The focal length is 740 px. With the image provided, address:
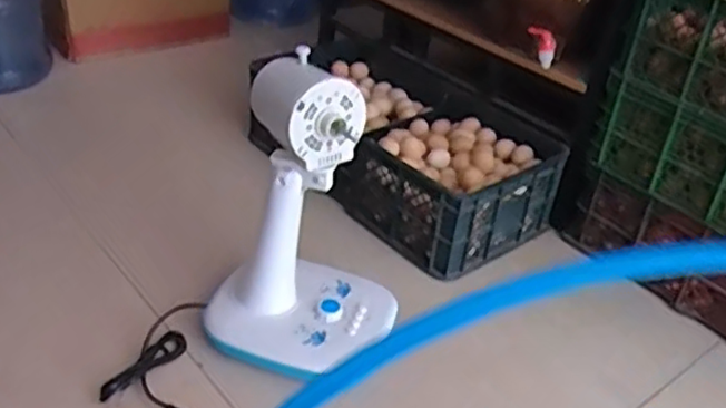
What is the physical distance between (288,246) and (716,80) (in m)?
0.693

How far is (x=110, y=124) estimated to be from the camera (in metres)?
1.957

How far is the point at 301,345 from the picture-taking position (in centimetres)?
112.4

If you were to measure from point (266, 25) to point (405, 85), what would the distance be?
2.528 ft

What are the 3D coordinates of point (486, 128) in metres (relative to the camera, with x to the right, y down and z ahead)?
(0.250, -0.153, 1.500)

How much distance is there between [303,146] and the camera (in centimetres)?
97.8

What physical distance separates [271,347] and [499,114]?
0.700 metres

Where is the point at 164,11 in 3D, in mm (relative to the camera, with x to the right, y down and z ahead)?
(-540, -522, 2006)

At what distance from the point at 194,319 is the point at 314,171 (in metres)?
0.338

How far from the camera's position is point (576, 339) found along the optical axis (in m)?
1.201

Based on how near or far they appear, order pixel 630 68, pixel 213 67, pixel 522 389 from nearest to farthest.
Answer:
1. pixel 522 389
2. pixel 630 68
3. pixel 213 67

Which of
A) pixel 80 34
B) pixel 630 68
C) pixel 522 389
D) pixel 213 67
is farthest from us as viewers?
pixel 213 67

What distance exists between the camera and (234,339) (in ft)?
3.738

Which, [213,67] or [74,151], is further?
[213,67]

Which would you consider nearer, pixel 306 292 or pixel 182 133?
pixel 306 292

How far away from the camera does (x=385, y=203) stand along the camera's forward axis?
1.391 meters

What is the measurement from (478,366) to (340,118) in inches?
17.04

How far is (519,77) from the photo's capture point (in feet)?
4.827

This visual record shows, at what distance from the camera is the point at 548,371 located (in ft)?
3.732

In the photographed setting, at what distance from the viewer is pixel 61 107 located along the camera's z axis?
1.928 m

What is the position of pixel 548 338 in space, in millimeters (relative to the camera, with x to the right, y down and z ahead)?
(300, 217, 1192)

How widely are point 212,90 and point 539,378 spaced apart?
1.568 meters
